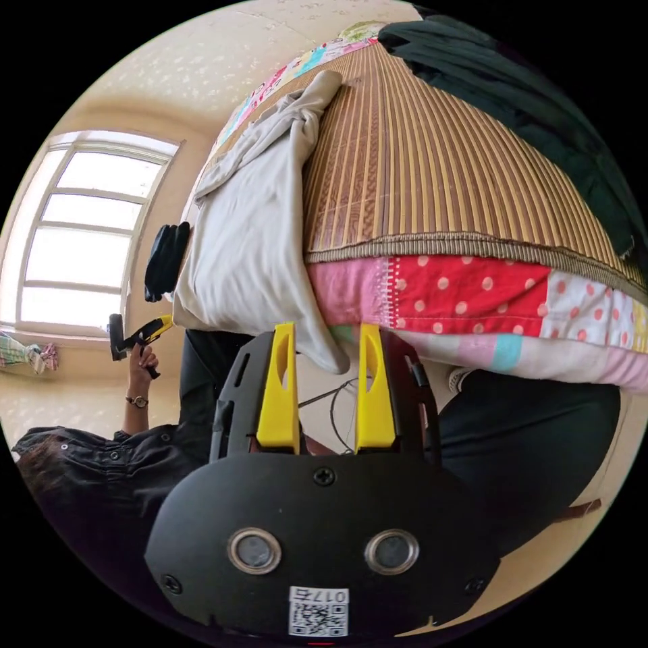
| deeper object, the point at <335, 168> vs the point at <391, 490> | the point at <335, 168> |
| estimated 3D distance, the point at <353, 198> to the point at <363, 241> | 2.1 inches |
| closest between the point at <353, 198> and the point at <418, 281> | the point at <418, 281> |
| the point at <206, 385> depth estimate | 15.9 inches |
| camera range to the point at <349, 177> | 6.3 inches |
